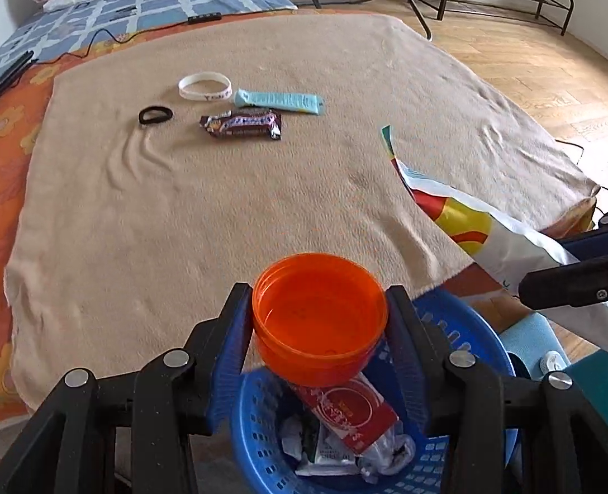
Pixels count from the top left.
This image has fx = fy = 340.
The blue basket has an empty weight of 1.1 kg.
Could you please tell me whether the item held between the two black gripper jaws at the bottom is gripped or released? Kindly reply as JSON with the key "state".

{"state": "gripped"}

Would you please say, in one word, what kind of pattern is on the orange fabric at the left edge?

Floral

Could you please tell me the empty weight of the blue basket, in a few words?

1.1 kg

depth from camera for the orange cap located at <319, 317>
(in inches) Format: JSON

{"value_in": 4.9}

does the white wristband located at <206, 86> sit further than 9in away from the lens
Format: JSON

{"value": true}

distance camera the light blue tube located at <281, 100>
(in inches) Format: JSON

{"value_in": 14.0}

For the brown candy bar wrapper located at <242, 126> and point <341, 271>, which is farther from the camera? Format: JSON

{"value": "brown candy bar wrapper located at <242, 126>"}

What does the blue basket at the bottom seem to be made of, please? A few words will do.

Perforated blue plastic

